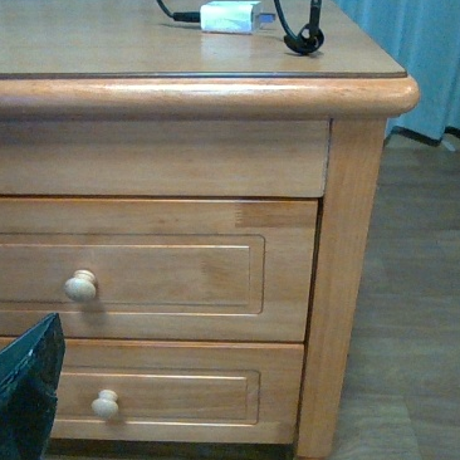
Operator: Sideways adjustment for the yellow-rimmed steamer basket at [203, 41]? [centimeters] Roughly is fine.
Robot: no yellow-rimmed steamer basket in view
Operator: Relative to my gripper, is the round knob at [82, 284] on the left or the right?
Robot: left
